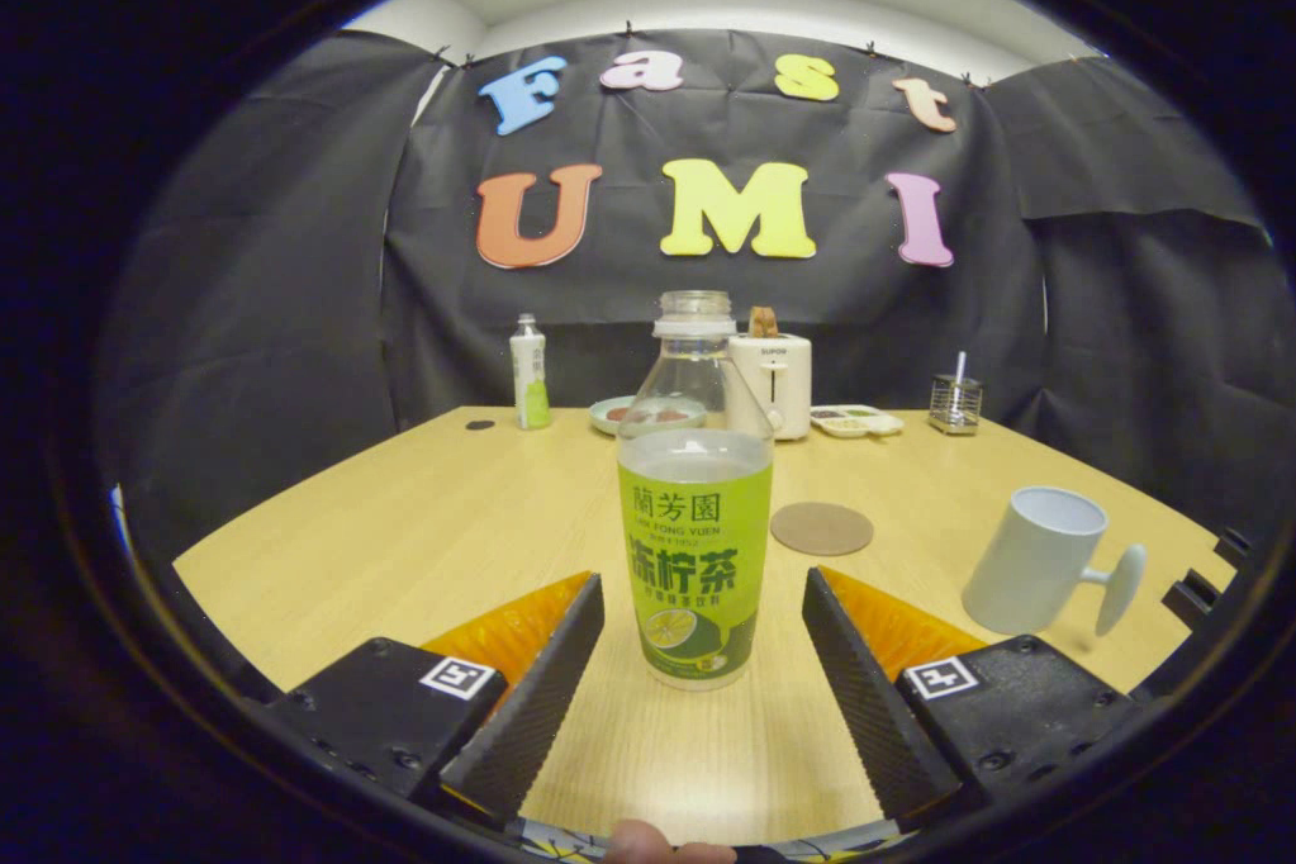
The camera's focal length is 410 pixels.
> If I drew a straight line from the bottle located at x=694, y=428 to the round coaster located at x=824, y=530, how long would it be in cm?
23.7 centimetres.
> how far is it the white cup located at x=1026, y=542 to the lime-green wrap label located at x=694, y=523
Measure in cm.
19.4 centimetres.
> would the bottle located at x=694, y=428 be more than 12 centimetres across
No.
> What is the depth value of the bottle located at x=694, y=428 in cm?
13.5 centimetres.
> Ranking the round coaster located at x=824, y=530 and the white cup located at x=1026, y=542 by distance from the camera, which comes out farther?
The round coaster.
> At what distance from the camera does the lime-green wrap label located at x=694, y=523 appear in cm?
13.2 centimetres.
